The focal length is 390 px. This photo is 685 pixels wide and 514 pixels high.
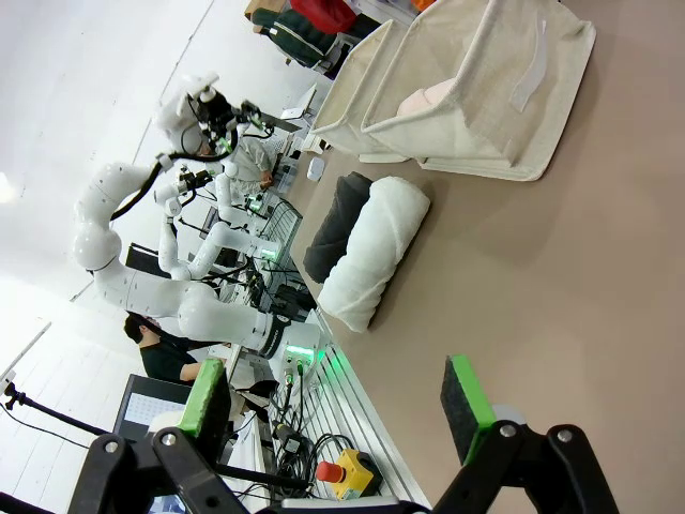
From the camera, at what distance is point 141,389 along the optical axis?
4.054 ft

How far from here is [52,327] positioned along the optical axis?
3912mm

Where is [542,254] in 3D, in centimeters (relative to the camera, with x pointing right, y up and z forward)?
(17.8, 1.0, 31.7)

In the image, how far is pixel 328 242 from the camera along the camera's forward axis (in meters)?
0.689

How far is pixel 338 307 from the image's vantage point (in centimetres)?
52.0

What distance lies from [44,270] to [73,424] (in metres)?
4.974

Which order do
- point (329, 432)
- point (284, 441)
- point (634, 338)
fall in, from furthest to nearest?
point (284, 441)
point (329, 432)
point (634, 338)

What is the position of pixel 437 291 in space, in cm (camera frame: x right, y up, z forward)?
(11.0, -3.1, 44.3)

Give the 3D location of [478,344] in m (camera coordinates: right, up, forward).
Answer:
(0.130, -0.076, 0.352)

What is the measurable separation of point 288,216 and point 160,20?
10.760 feet

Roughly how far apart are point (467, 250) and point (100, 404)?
4.377 metres

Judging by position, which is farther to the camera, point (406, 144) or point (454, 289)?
point (406, 144)

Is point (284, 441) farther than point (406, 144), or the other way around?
point (284, 441)

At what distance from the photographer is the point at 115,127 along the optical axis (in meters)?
3.852

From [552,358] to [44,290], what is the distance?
19.015ft

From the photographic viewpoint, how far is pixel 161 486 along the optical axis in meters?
0.094

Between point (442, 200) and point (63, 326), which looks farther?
point (63, 326)

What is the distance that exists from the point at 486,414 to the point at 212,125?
2.964ft

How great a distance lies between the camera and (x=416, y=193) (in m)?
0.500

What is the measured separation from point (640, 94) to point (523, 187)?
159mm

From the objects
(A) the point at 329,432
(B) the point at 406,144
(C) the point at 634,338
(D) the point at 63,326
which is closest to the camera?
(C) the point at 634,338

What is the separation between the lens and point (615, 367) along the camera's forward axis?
215 mm

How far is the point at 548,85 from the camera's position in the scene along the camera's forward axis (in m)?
0.335
